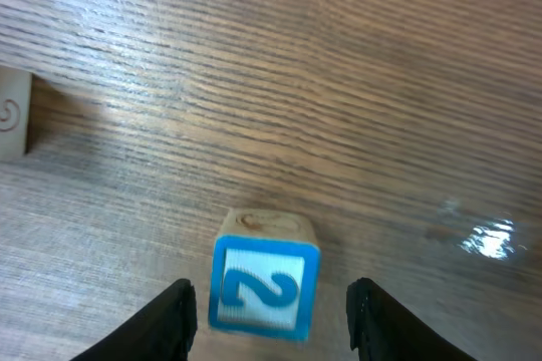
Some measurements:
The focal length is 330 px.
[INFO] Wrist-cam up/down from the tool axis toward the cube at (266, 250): up
